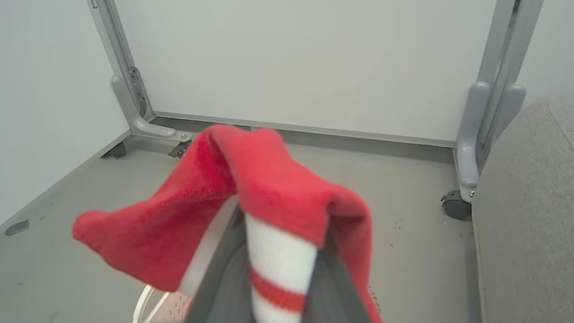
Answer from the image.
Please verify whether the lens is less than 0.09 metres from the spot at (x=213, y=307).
Yes.
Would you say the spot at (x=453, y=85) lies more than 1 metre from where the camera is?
No.
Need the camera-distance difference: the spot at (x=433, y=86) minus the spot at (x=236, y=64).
-0.121 metres.
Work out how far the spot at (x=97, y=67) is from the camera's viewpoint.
0.830 metres.
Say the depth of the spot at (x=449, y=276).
0.611 metres.
